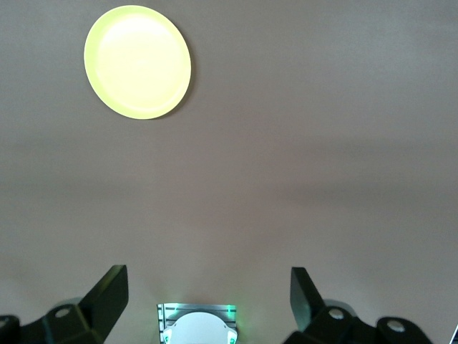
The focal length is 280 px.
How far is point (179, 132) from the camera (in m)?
0.541
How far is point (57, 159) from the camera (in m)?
0.559
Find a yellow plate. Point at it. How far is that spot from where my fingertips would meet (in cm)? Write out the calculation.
Where the fingertips would meet: at (212, 274), depth ≈ 16.4 cm
Yellow plate: at (137, 60), depth ≈ 49.1 cm
Ahead = object depth - fingertip depth = 49.1 - 16.4 = 32.7 cm
Right of the fingertips ≈ -15.5 cm
Down from the fingertips ≈ -26.0 cm
Distance = sqrt(ahead^2 + right^2 + down^2) = sqrt(32.7^2 + (-15.5)^2 + (-26.0)^2) = 44.6 cm
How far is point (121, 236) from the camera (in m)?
0.624
